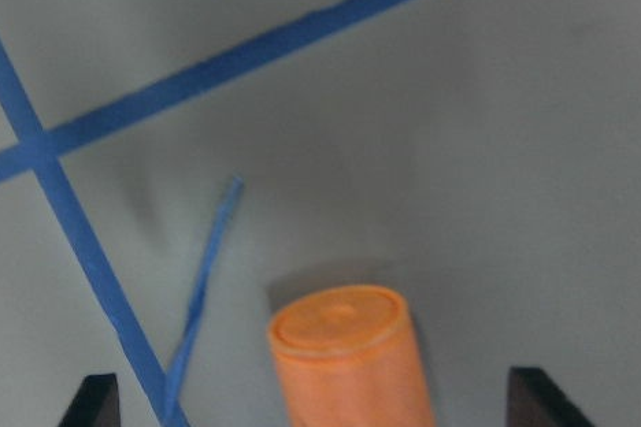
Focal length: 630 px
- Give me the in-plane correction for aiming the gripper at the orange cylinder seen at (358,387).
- It needs 1.6 cm to the right and 1.2 cm down.
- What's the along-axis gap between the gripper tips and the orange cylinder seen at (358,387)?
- 2.4 cm ahead.
